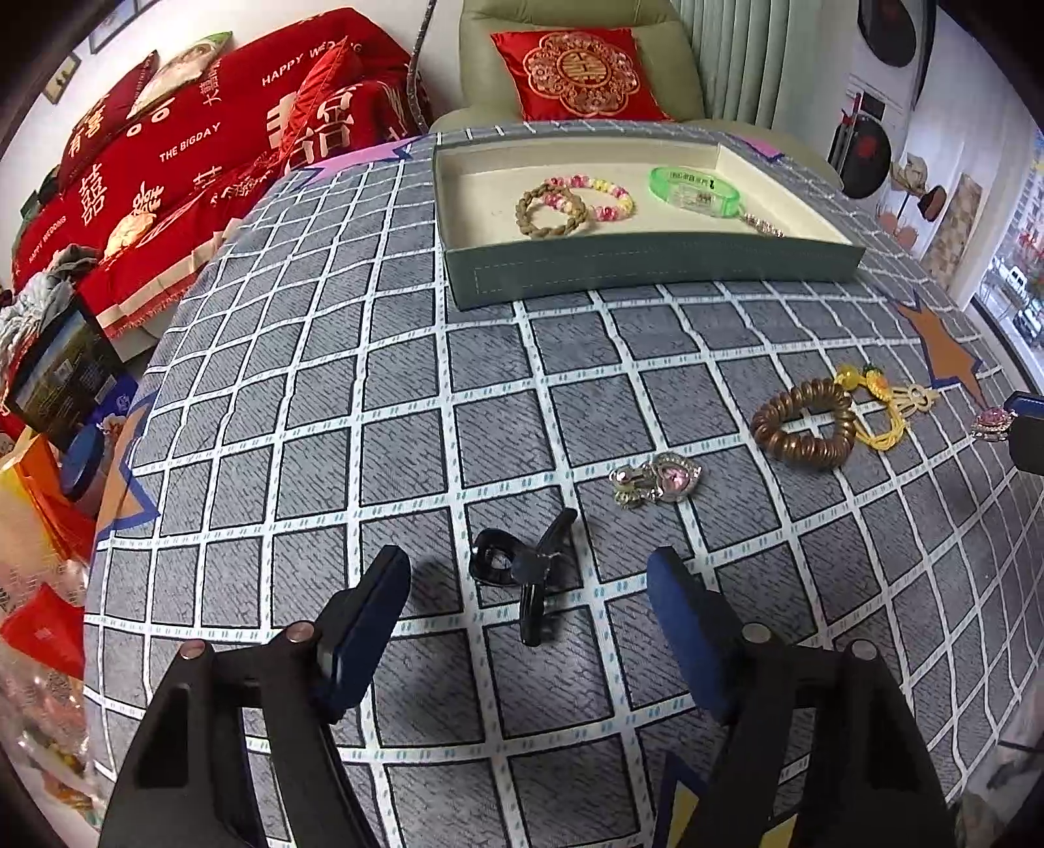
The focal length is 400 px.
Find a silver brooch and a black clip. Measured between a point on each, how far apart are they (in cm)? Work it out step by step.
Silver brooch: at (669, 478), depth ≈ 13.7 cm
Black clip: at (530, 563), depth ≈ 11.1 cm
Gap in the image plane ≈ 5.4 cm
Depth gap = 13.7 - 11.1 = 2.6 cm
Straight-line distance = √(gap in the image plane² + depth gap²) = √(5.4² + 2.6²) = 6.0 cm
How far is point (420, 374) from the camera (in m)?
0.168
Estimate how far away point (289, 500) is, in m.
0.139
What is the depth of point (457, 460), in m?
0.146
